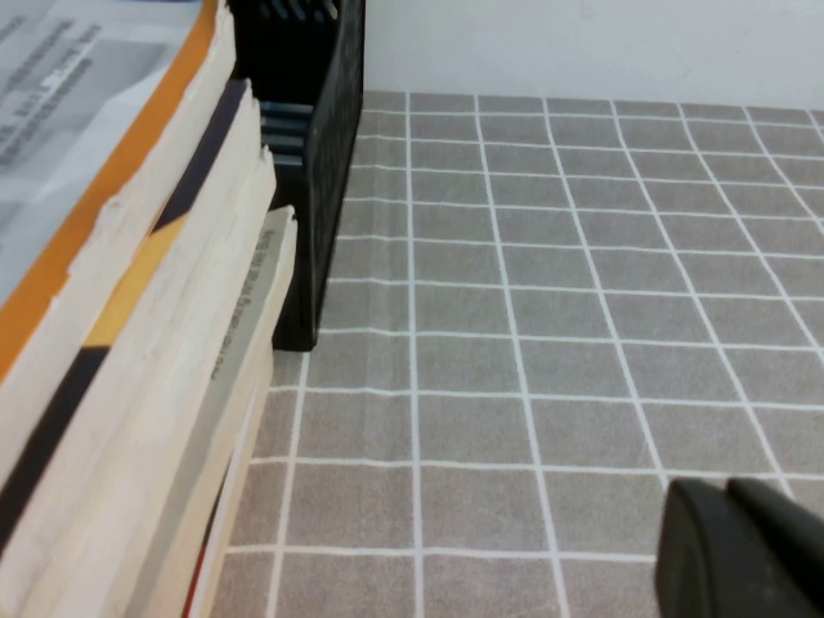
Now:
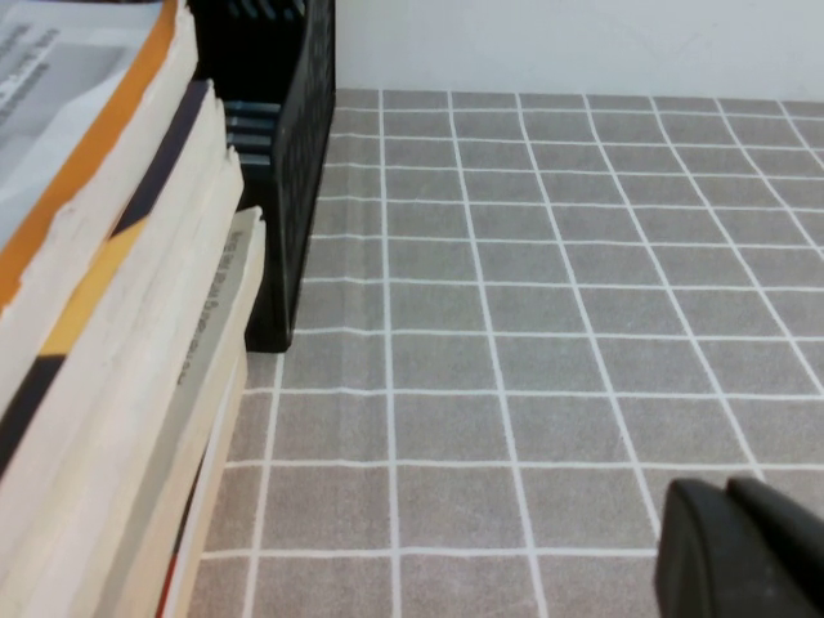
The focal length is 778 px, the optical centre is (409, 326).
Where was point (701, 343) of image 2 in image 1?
[727, 351]
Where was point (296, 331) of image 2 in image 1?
[322, 330]
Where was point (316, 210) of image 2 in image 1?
[342, 211]
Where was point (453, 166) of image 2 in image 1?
[479, 170]
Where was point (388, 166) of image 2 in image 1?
[414, 169]
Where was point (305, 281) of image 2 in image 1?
[331, 281]
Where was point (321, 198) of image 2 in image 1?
[347, 200]
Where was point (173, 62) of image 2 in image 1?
[213, 60]
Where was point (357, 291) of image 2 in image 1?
[382, 292]
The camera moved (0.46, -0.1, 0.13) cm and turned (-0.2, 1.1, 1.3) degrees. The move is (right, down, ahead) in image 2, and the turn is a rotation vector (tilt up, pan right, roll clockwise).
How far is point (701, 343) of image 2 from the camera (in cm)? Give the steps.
In image 1: (727, 351)
Lens distortion: small
Without the rotation = (727, 351) rotated by (0.2, -1.1, -1.3) degrees = (710, 341)
Disparity in x = 710 − 701 = 9 px, too small to triangulate
Estimated depth ≈ 37.3 cm
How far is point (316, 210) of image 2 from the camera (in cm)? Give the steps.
In image 1: (342, 211)
Lens distortion: small
Without the rotation = (342, 211) rotated by (0.2, -1.1, -1.3) degrees = (324, 210)
Disparity in x = 324 − 316 = 8 px, too small to triangulate
Estimated depth ≈ 44.2 cm
